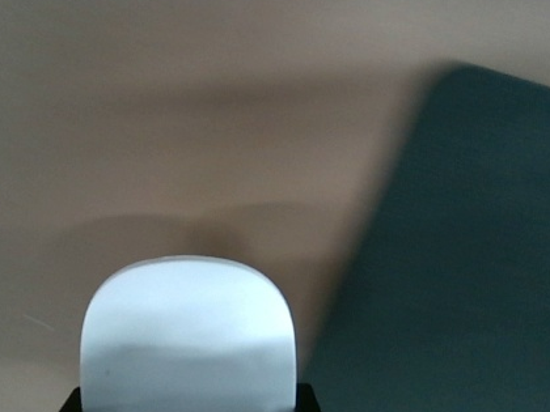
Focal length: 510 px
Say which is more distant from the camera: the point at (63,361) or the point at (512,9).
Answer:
point at (63,361)
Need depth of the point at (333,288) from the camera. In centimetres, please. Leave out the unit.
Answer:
18.7
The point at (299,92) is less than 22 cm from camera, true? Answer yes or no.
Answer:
yes
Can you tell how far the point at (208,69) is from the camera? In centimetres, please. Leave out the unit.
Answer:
14.7
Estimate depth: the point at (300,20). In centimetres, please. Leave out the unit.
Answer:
14.3
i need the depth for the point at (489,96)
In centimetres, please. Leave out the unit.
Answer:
15.8
